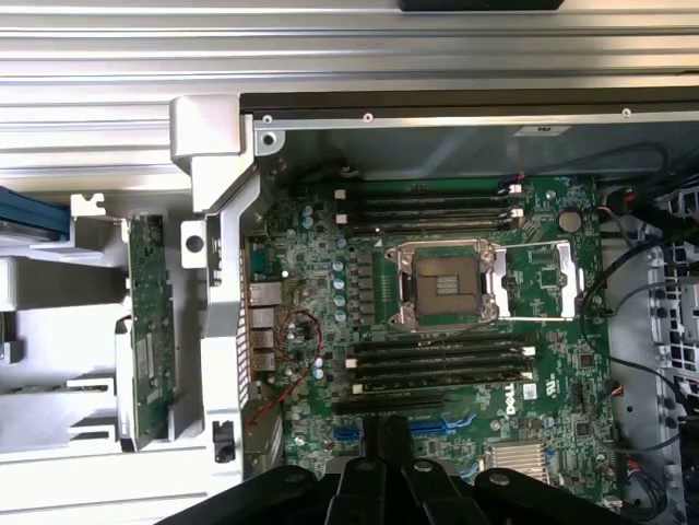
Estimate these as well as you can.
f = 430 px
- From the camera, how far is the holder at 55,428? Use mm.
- Maybe 353 mm.
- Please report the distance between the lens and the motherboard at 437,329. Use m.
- It's 0.361 m away.
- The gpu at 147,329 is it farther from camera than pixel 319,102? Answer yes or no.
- yes
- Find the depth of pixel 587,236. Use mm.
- Estimated at 376 mm.
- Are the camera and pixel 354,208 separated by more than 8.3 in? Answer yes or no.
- yes
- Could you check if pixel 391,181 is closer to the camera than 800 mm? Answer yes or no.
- yes
